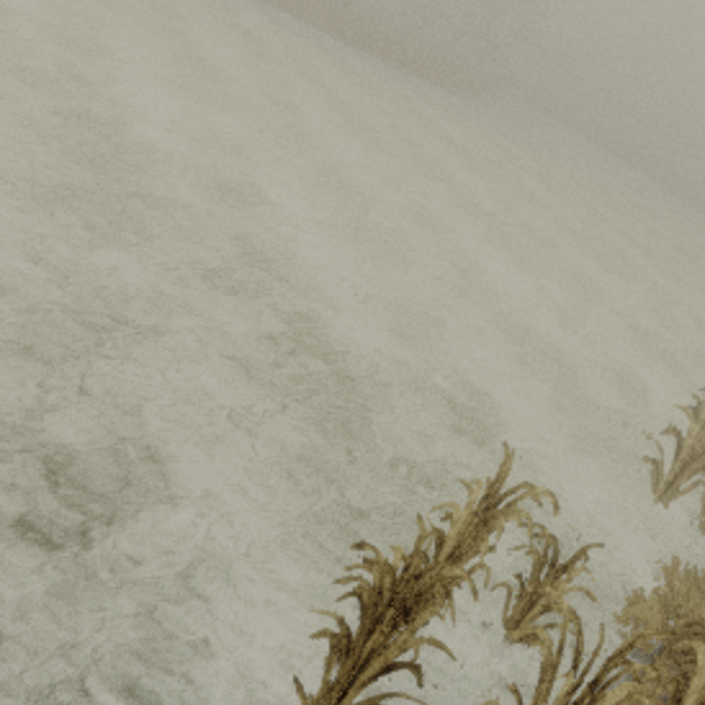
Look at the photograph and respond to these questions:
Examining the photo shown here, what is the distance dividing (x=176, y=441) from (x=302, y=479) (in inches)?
46.0

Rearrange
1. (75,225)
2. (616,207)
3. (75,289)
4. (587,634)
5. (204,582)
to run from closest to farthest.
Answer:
(204,582) → (587,634) → (75,289) → (75,225) → (616,207)

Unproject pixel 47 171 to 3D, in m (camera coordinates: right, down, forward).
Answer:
(-3.72, -2.28, 10.30)

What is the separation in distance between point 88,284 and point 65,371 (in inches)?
63.7

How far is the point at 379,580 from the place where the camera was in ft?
16.3

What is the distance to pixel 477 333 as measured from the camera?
505 inches

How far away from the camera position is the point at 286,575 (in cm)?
644

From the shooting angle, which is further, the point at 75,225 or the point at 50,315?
the point at 75,225

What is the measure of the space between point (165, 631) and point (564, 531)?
4.90m

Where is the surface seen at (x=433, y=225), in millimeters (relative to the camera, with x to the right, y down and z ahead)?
(1749, -2732, 17019)

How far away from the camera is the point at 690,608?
8.07m

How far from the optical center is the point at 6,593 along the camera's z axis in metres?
5.21

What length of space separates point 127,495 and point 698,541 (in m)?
7.32

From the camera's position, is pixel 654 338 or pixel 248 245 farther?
pixel 654 338

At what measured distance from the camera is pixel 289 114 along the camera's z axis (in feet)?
62.7

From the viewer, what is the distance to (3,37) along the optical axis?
13.8 meters

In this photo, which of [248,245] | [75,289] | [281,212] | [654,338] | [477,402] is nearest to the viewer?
[75,289]

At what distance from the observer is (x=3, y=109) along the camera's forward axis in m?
11.2

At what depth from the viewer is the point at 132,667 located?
5.20 metres

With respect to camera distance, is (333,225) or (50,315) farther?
(333,225)

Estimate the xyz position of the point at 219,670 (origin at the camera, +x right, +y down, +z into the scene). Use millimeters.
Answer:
(-805, 1965, 5461)
